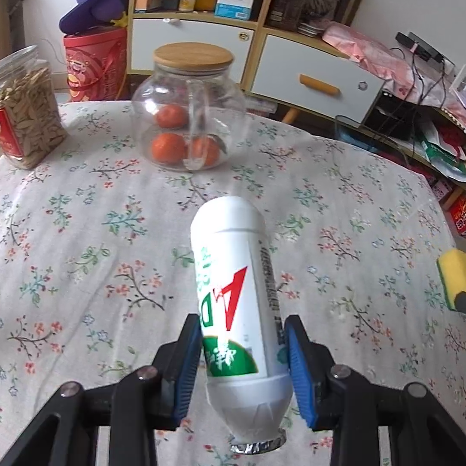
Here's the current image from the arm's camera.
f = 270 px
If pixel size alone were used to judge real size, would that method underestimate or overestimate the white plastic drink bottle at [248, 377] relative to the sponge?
overestimate
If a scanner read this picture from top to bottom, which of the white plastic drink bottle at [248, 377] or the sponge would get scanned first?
the sponge
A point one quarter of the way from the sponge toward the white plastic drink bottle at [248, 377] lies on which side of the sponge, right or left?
left
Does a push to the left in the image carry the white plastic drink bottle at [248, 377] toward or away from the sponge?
away from
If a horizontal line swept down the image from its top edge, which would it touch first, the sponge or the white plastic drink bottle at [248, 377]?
the sponge
